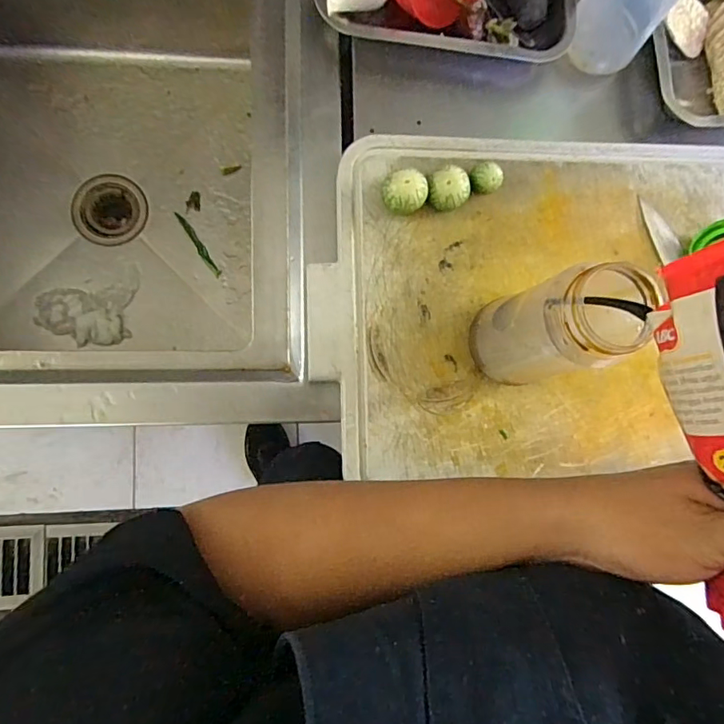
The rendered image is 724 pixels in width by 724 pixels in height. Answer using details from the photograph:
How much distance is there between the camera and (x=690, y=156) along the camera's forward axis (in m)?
0.50

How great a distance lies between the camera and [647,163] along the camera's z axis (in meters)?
0.49

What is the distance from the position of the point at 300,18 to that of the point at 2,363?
0.43 metres

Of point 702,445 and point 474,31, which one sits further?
point 474,31

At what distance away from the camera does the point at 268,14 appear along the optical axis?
19.38 inches

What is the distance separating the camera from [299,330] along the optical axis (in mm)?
478

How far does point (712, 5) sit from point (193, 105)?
0.67 meters

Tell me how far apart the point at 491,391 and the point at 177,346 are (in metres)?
0.50

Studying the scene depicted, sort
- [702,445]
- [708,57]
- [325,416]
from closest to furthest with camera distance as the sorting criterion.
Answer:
[702,445], [325,416], [708,57]

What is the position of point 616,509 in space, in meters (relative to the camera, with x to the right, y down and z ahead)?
(0.127, 0.074, 0.251)

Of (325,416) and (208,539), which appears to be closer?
(208,539)

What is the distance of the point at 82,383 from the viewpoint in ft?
1.47

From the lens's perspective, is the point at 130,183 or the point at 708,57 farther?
the point at 130,183

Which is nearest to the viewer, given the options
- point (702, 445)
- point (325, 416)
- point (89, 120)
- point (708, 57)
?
point (702, 445)

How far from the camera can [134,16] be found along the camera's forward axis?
768 mm

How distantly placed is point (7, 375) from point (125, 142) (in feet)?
1.51

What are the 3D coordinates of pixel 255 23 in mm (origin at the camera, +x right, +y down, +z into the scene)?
(-105, -333, 494)

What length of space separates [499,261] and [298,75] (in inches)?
10.51

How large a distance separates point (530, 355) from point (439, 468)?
0.14 metres

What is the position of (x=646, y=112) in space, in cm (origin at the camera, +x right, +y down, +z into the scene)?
(30.8, -27.1, 54.4)

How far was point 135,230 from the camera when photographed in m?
0.75

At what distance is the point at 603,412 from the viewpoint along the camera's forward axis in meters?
0.47

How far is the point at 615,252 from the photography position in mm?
484
